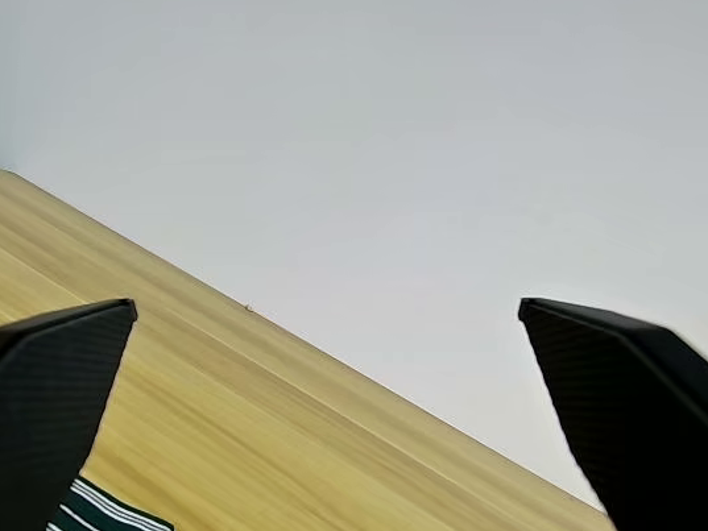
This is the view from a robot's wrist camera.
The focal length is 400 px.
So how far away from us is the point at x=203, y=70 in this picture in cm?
85.3 centimetres
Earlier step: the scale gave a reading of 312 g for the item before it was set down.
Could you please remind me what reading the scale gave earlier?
312 g
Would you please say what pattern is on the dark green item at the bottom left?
It has white stripes.
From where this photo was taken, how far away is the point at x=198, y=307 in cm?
71.7 centimetres
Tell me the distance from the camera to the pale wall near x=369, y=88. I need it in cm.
79.2 centimetres
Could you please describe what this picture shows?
Two black gripper fingers frame a view of a light wood-grain surface against a plain pale wall, with a bit of dark striped material at the lower left.
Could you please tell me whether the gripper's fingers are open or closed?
The gripper's fingers are open, with a wide gap between them.
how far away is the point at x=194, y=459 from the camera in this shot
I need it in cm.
35.0 centimetres
